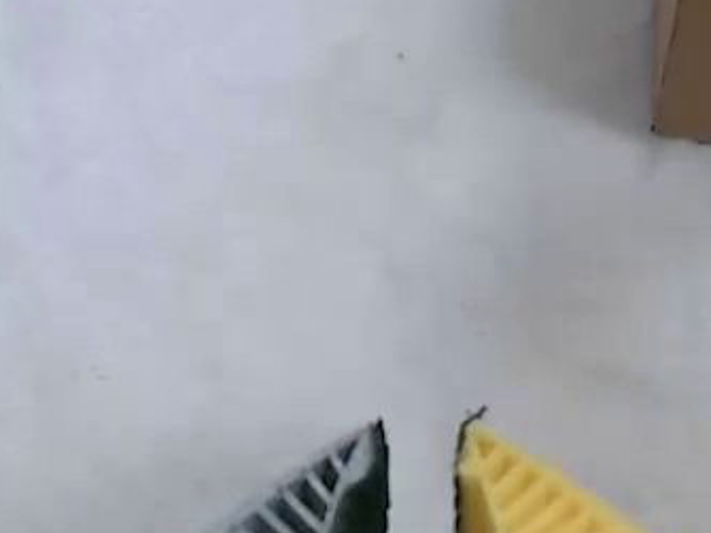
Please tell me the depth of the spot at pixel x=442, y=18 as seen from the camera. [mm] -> Around 242 millimetres
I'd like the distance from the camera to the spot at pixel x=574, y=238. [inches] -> Around 8 inches
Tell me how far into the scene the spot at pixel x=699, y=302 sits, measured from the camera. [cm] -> Around 19 centimetres
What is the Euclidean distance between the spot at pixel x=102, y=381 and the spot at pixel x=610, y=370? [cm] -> Around 10 centimetres
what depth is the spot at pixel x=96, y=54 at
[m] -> Around 0.25 metres
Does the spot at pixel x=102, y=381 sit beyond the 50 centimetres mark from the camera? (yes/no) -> No
